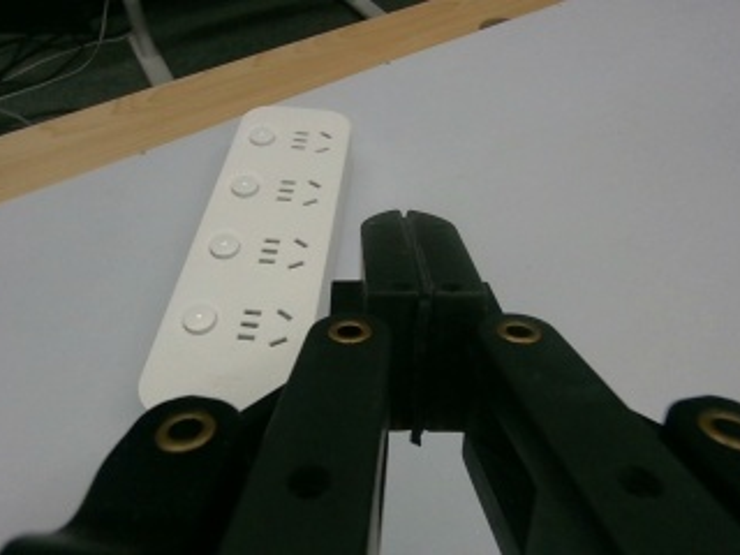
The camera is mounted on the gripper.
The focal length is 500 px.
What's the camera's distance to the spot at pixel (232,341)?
Seen from the camera, the spot at pixel (232,341) lies at a depth of 22 centimeters.

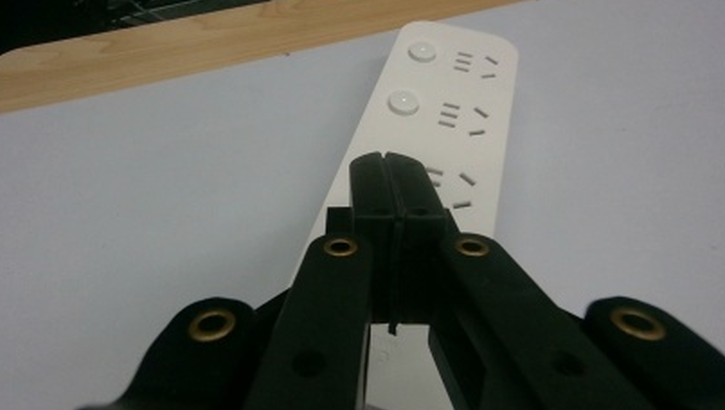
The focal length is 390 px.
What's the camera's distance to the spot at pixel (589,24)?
Seen from the camera, the spot at pixel (589,24) lies at a depth of 29 centimeters.

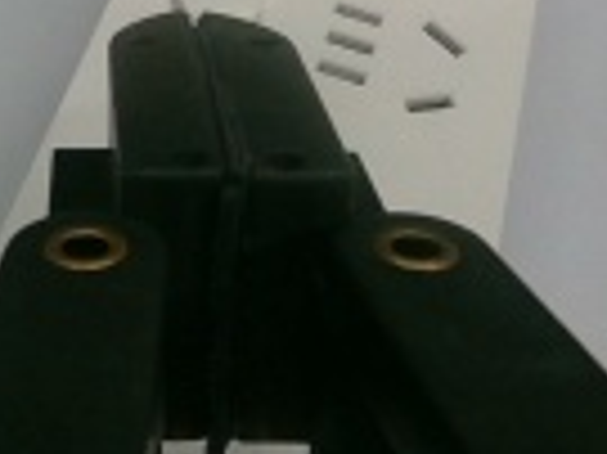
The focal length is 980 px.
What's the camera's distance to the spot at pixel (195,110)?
Seen from the camera, the spot at pixel (195,110) lies at a depth of 9 centimeters.

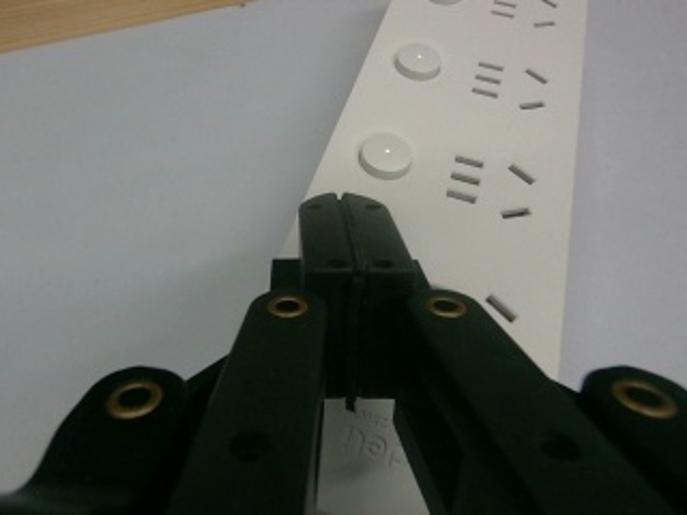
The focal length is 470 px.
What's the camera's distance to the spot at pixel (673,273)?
Seen from the camera, the spot at pixel (673,273) lies at a depth of 16 centimeters.

